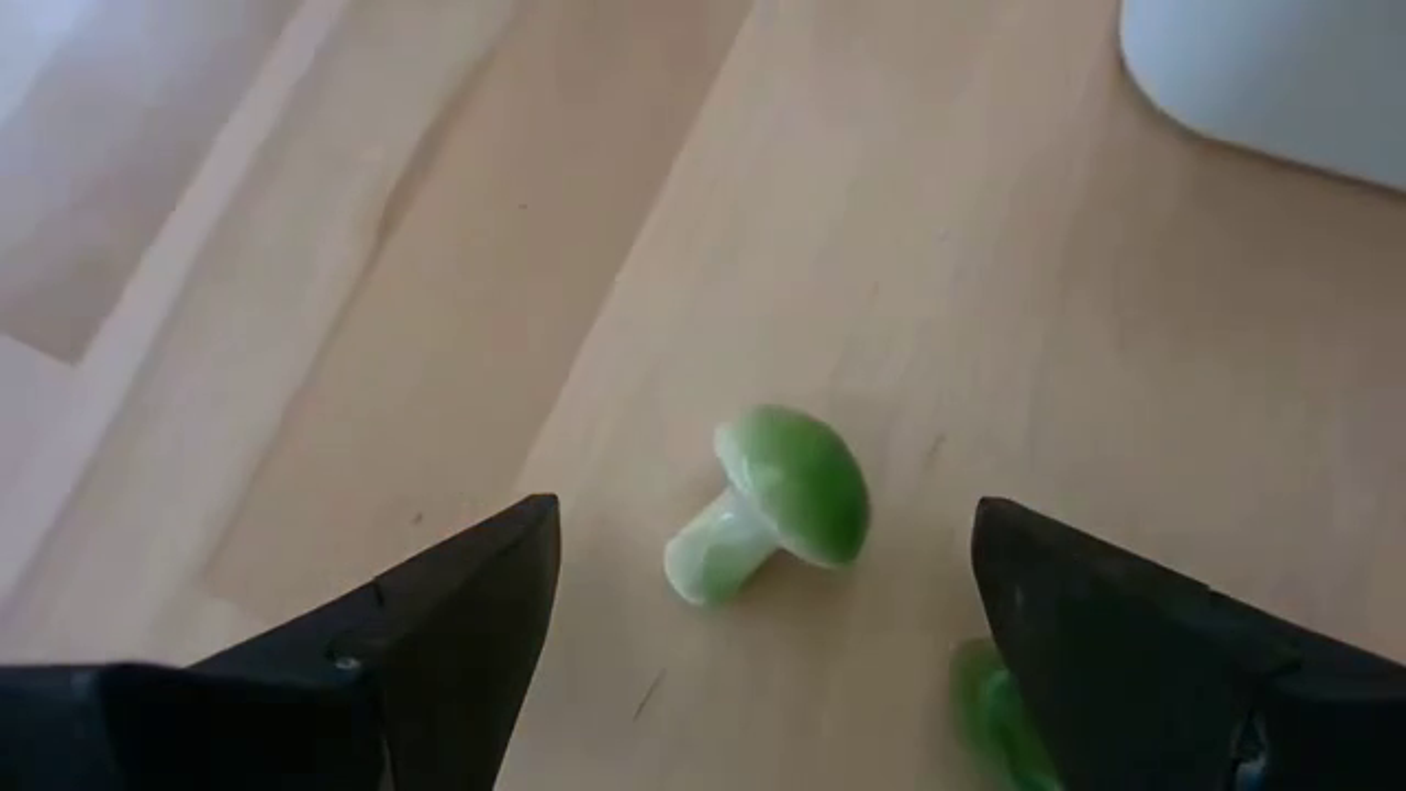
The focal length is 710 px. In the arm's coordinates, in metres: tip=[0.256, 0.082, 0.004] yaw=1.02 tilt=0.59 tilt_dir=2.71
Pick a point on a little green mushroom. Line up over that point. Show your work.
Little green mushroom: pixel (774, 504)
Going straight down, the gripper lands at: (774, 527)
Error right in the picture ≈ 0.000 m
Error up in the picture ≈ 0.004 m
Picture right, in the arm's axes = (cos(yaw), sin(yaw)) = (cos(1.02), sin(1.02)) = (0.523, 0.852)
Picture up, in the arm's axes = (-sin(yaw), cos(yaw)) = (-0.852, 0.523)
Move = error right × picture right + error up × picture up = 0.000 × (0.523, 0.852) + 0.004 × (-0.852, 0.523) = (-0.003, 0.002) m
New position = tip + move = (0.256, 0.082) + (-0.003, 0.002) = (0.253, 0.084) m
Length of the move = √((-0.003)² + 0.002²) = 0.004 m
Lined up before the move (within 0.02 m)? 0.004 < 0.02, so yes
